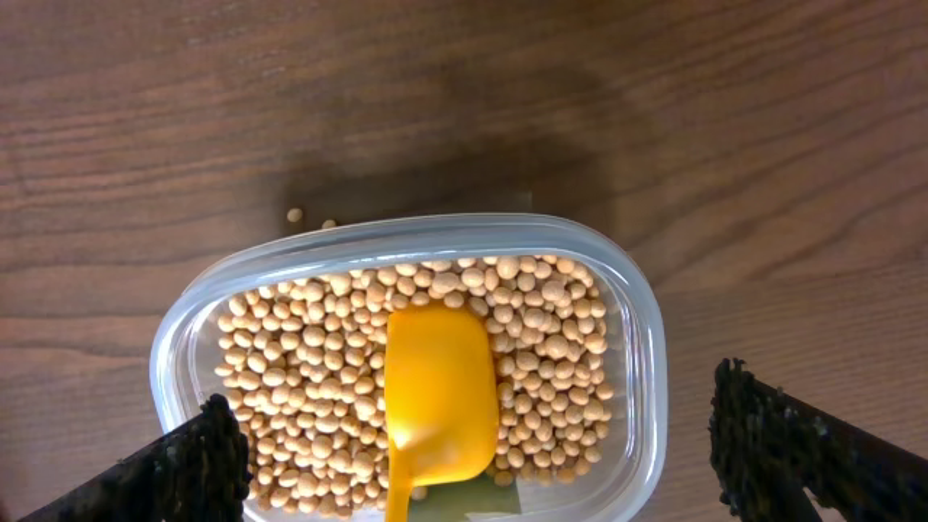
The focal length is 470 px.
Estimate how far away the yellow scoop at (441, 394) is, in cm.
16.1
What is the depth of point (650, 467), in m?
0.153
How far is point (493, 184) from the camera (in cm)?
20.5
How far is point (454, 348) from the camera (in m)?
0.158
